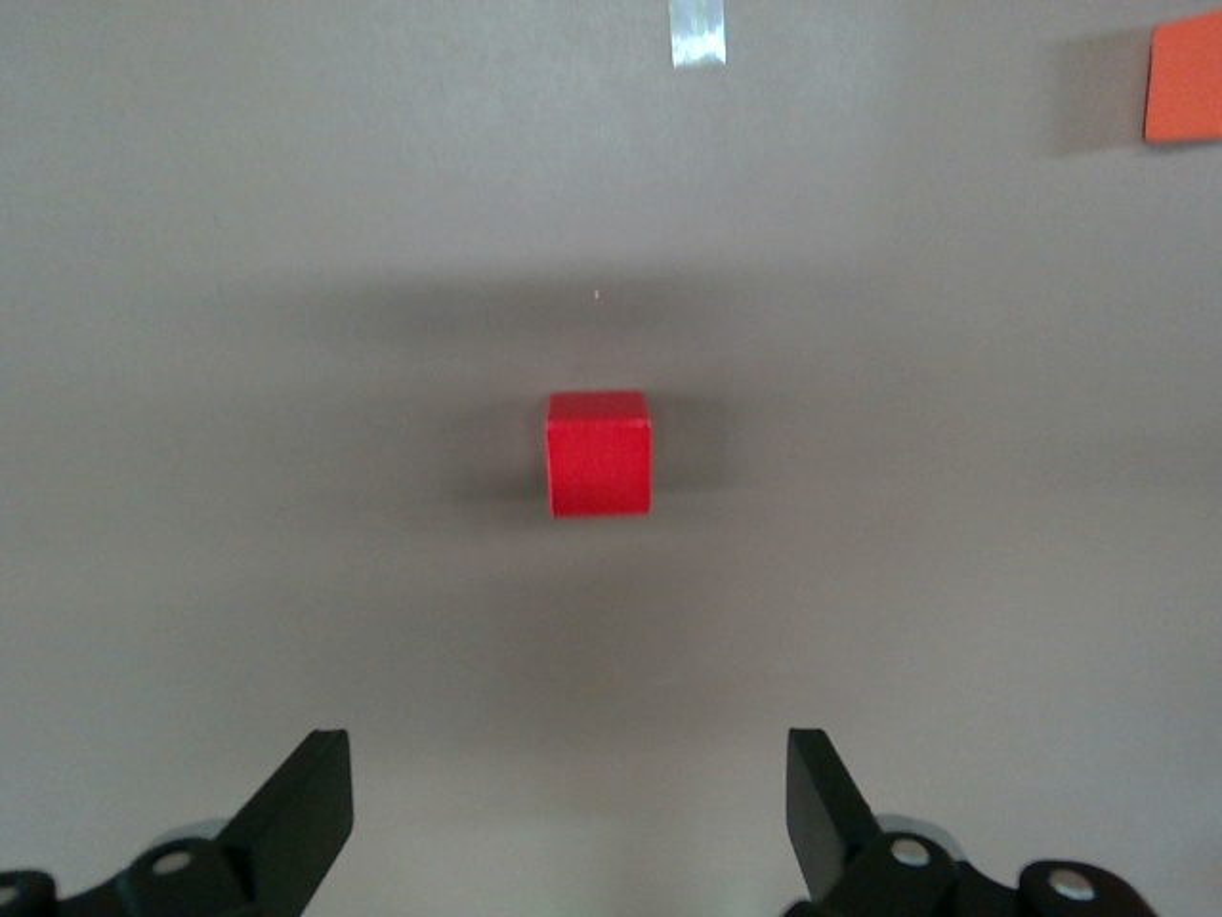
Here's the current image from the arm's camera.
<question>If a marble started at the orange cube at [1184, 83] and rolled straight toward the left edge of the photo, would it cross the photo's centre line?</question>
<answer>Yes</answer>
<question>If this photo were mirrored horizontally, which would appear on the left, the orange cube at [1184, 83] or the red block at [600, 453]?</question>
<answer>The orange cube</answer>
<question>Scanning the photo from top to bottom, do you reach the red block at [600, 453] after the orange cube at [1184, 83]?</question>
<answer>Yes</answer>
